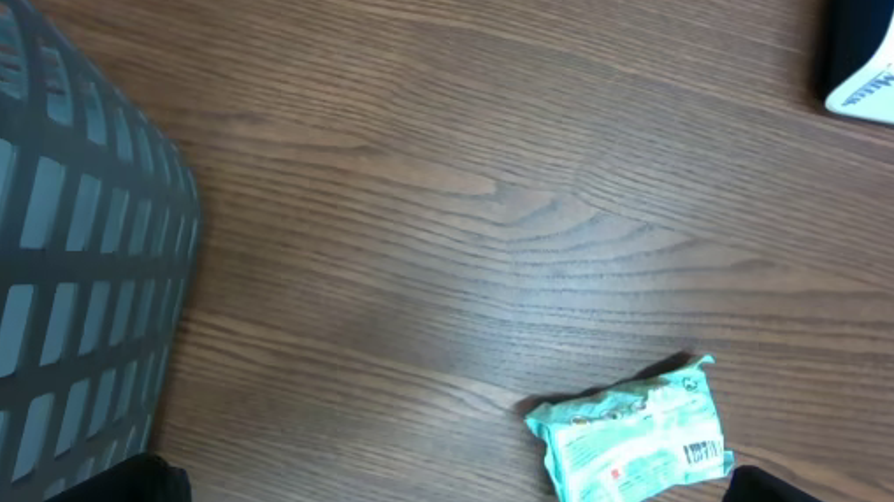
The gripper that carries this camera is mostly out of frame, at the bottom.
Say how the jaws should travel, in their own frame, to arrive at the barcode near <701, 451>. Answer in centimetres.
15 centimetres right / 17 centimetres down / 19 centimetres forward
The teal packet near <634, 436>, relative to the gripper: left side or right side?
right
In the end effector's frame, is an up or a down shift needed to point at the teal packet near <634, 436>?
down
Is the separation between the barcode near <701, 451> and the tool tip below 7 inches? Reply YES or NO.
NO
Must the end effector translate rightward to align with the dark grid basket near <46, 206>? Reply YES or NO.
NO
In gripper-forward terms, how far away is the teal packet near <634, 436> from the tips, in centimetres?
19 centimetres
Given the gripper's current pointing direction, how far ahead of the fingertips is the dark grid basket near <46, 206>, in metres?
0.08 metres
